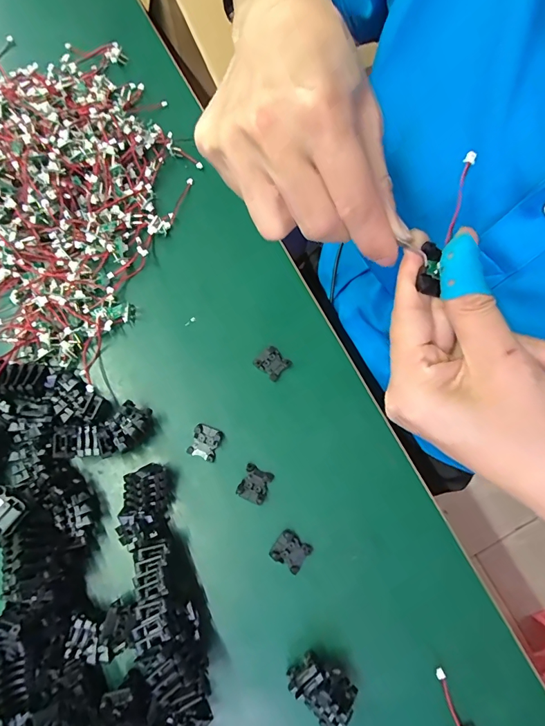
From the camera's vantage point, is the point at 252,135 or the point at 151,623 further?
the point at 151,623

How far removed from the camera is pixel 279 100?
14.8cm

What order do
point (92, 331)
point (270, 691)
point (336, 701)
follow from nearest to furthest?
1. point (336, 701)
2. point (270, 691)
3. point (92, 331)

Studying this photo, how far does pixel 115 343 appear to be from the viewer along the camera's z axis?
0.318 meters

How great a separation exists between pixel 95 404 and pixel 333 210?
213 millimetres

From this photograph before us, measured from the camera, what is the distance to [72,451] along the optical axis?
0.268 m

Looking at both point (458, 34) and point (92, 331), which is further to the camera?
point (92, 331)

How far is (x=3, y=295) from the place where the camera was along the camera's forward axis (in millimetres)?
321

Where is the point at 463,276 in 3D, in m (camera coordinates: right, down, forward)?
(0.082, -0.037, 0.169)

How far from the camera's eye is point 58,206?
319 mm

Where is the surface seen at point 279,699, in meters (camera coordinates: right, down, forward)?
(0.004, 0.218, 0.254)

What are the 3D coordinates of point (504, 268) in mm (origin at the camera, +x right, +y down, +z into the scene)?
(127, -52, 215)

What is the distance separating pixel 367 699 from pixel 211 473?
0.179 m

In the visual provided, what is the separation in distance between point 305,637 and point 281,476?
105 millimetres

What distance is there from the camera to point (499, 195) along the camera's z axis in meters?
0.208

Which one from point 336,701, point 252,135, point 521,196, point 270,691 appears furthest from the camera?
point 270,691

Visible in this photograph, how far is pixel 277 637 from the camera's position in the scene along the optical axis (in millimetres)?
263

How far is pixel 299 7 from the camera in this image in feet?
0.546

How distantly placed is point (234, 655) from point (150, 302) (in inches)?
10.46

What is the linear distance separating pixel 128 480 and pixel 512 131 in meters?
0.302

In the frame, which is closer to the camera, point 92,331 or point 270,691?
point 270,691

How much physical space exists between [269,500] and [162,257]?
0.219m

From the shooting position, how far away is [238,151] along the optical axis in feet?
0.541
